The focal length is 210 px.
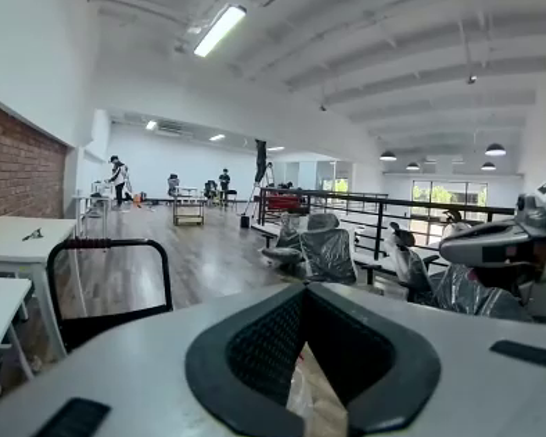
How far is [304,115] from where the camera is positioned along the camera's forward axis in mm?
4910

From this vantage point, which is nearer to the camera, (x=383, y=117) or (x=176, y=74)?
(x=176, y=74)

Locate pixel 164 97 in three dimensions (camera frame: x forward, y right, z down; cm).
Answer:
(313.1, -197.0, -202.8)

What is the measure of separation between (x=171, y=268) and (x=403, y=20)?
15.253ft

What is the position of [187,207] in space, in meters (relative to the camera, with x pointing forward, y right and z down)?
(5.255, -2.180, -0.247)

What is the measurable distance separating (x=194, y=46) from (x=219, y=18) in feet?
2.823

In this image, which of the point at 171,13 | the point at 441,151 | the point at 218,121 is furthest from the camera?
the point at 441,151

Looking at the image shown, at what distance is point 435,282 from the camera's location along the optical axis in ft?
4.792

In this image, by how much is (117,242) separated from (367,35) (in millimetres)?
3906

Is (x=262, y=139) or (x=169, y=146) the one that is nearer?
(x=262, y=139)

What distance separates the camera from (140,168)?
5.256m

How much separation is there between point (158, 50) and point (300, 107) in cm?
341.1

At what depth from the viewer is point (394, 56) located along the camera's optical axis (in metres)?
2.526

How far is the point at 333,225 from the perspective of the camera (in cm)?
208.2

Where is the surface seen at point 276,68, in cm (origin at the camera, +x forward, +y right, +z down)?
(360.4, -0.1, -303.1)

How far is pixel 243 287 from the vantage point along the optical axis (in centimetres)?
226.0

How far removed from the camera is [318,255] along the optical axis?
193.1cm

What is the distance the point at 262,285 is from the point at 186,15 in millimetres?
3078

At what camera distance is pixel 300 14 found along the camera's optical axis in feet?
6.634

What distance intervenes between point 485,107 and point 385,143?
9.189 ft

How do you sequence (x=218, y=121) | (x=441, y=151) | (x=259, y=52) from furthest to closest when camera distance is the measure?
(x=441, y=151) → (x=218, y=121) → (x=259, y=52)

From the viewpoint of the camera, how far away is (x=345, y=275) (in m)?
1.931

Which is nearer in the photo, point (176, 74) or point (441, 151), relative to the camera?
point (176, 74)
